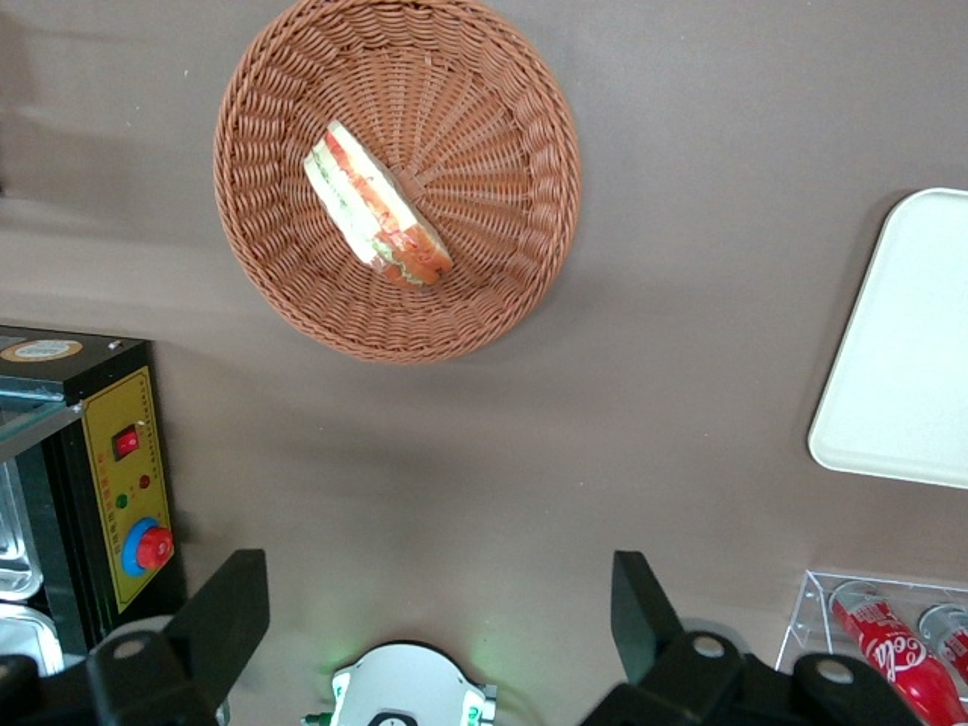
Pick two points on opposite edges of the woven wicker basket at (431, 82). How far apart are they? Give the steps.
True size: about 29.1 cm
Edges: (217, 181), (580, 181)
Apparent size = 580 - 217 = 363 px
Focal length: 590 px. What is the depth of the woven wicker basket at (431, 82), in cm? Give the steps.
Depth = focal length * true size / apparent size = 590 * 29.1 / 363 = 47.3 cm
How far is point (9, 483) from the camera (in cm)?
52.7
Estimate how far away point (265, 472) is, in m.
0.63
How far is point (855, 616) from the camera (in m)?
0.59
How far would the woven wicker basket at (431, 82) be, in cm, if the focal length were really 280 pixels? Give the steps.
Depth = focal length * true size / apparent size = 280 * 29.1 / 363 = 22.4 cm
